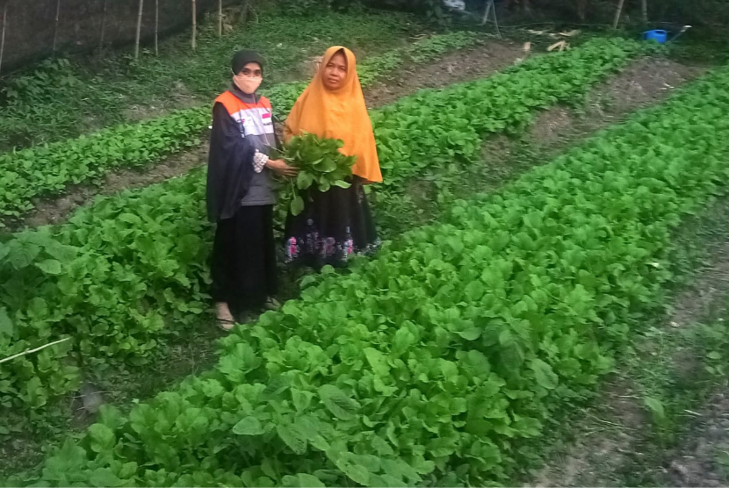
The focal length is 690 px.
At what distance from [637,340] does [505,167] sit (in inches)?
124

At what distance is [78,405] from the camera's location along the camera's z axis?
3.88 meters

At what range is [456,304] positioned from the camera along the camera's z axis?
3.69 meters

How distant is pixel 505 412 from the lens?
323cm

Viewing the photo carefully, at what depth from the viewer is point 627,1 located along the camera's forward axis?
1282 cm

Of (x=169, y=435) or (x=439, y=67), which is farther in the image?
(x=439, y=67)

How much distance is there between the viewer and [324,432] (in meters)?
2.62

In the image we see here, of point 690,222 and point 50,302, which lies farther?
point 690,222

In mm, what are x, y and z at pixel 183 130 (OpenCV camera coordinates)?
(-2004, -1257, 7621)

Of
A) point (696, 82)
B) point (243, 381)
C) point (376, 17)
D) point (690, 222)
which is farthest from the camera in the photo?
point (376, 17)

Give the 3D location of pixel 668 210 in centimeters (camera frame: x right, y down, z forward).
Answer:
(231, -26, 523)

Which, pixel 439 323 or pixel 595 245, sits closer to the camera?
pixel 439 323

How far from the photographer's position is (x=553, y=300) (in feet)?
12.6

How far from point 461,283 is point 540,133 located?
4.42 m

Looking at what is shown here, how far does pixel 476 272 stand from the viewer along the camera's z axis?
3.97m

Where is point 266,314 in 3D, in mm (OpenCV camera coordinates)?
(-527, 380, 3709)

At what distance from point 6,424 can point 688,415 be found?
11.7 ft

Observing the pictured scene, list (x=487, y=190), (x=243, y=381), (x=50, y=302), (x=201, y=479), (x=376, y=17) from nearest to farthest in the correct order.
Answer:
(x=201, y=479)
(x=243, y=381)
(x=50, y=302)
(x=487, y=190)
(x=376, y=17)

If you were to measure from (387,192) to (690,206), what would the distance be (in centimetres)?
247

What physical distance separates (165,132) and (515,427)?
18.1ft

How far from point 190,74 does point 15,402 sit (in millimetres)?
6813

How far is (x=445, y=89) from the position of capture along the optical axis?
8648 millimetres

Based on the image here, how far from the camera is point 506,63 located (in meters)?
11.2
